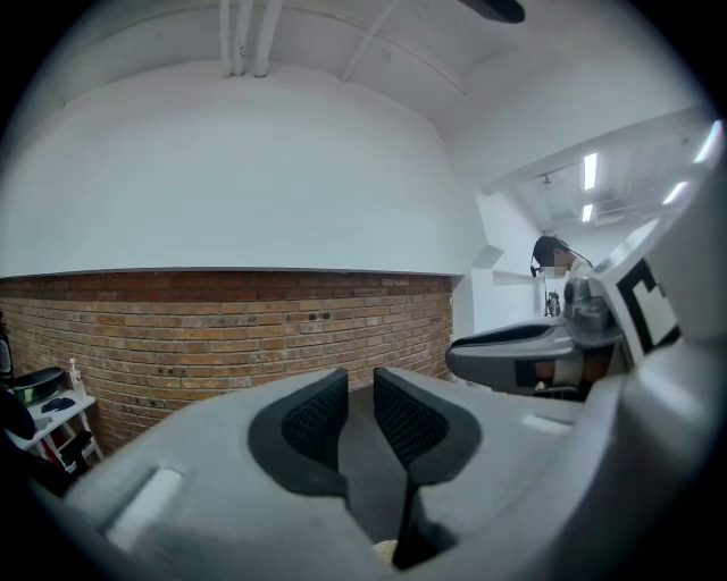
depth from camera for the spot at pixel (418, 296)

1.162 meters

I'd like to know how much farther the spot at pixel (425, 148) is than the spot at pixel (309, 177) from where the camera is.

0.441 meters

the depth at the spot at pixel (422, 286)?

1.182 meters

Give me the depth of the spot at pixel (506, 361).

0.083 meters

Give the depth of the spot at pixel (333, 268) relative to the camera.

0.771 meters

what's the real distance the spot at pixel (425, 148) to the spot at pixel (506, 361)

1.703 meters

How far is the spot at pixel (261, 268) away from the spot at pixel (333, 268)?

0.309 meters

Is distance camera to the spot at pixel (261, 268) smaller than 0.4 meters?

No

